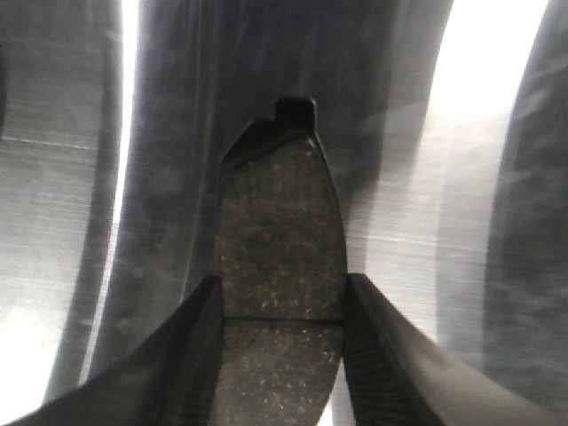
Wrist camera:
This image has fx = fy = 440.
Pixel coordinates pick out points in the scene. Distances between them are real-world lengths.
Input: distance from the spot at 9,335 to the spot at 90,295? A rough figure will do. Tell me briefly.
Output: 0.04 m or so.
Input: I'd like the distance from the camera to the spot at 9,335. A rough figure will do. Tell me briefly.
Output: The spot at 9,335 sits about 0.19 m away.
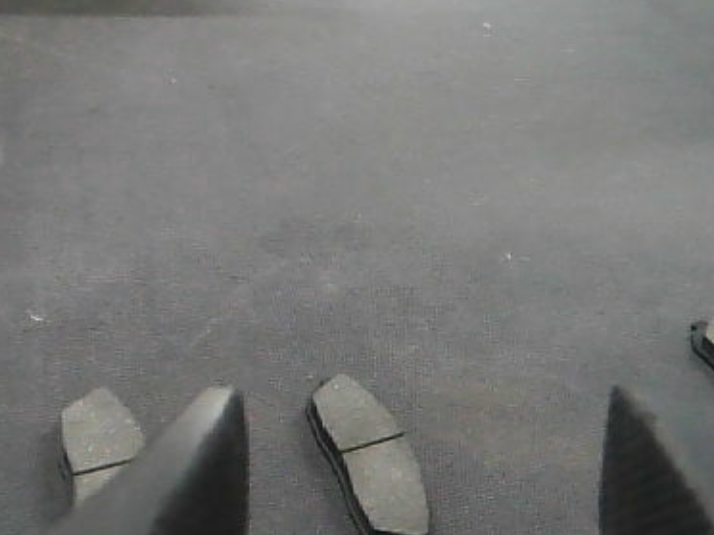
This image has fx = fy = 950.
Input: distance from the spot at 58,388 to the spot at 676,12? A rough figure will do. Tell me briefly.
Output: 0.84 m or so.
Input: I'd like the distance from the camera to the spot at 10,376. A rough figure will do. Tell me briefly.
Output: The spot at 10,376 sits about 0.48 m away.
